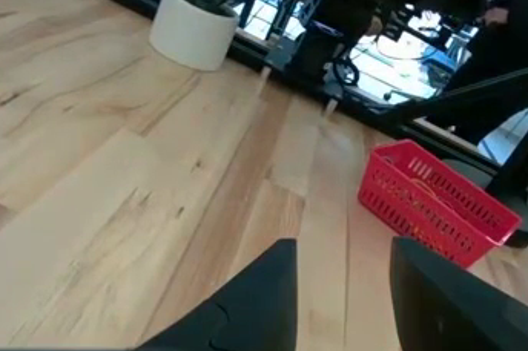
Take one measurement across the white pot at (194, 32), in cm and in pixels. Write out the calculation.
Real size ≈ 9.8 cm
Opposite edges: (157, 12), (227, 47)
Size in pixels = √((227 − 157)² + (47 − 12)²) = 78 px
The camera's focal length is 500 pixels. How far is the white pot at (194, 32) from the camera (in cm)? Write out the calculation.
Depth = focal length × real size ÷ size in pixels = 500 × 9.8 ÷ 78 = 62.8 cm
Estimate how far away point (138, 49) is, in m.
0.600
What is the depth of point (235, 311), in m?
0.071
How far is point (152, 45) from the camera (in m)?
0.633
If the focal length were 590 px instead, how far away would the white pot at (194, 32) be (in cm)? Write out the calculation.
Depth = focal length × real size ÷ size in pixels = 590 × 9.8 ÷ 78 = 74.1 cm
